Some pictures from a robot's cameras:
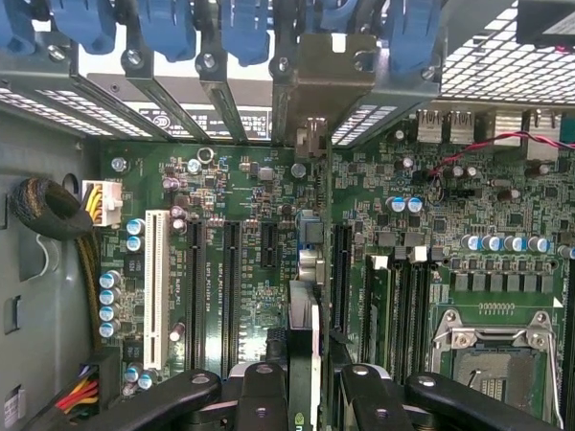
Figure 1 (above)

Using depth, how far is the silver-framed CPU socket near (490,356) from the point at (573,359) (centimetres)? 5.2cm
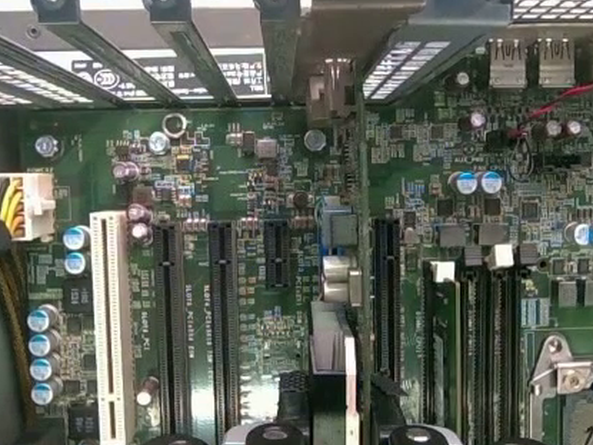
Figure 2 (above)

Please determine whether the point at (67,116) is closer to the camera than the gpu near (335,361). No
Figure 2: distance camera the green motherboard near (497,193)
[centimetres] 21.5cm
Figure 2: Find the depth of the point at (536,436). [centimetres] 22.0cm
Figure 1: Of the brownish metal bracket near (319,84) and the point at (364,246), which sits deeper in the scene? The point at (364,246)
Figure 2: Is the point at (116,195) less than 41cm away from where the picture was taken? Yes
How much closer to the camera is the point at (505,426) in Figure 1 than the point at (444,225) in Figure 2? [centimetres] 13.8cm
